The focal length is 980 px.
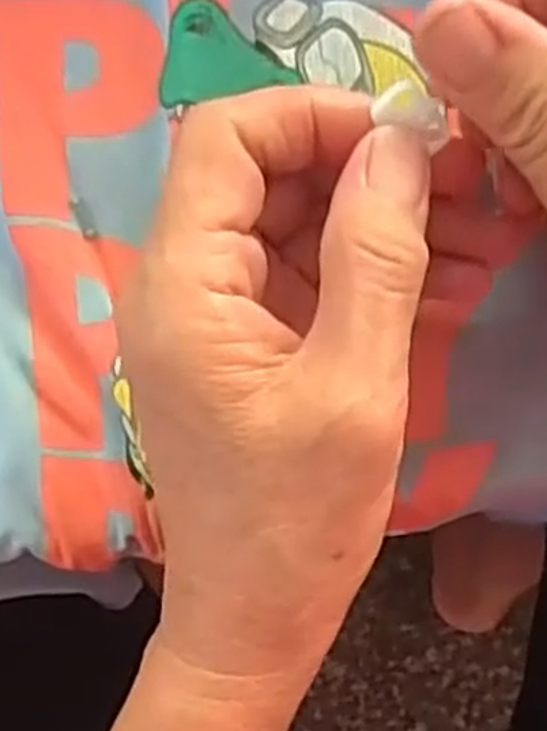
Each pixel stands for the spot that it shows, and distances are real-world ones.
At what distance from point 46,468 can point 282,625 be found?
0.291 feet

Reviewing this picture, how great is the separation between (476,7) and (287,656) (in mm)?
144

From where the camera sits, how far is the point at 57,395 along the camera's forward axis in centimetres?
27.7

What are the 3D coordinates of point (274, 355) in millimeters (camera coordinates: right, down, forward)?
(0, -1, 214)

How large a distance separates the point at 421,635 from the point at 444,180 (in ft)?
2.00

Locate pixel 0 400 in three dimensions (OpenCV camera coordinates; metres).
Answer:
(-0.074, 0.011, 0.276)

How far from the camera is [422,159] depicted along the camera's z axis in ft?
0.75

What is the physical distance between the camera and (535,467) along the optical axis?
0.29 metres

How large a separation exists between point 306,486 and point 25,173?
131mm

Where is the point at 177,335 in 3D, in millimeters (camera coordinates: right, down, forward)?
(-20, -5, 210)

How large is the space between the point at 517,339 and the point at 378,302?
8.5 cm

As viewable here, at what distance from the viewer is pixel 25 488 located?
0.27 meters

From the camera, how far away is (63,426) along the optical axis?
0.28 meters

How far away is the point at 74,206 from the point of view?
0.28 m

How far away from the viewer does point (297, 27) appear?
0.29 m

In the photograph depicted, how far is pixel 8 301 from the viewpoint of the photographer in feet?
0.92

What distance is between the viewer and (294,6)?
0.968ft
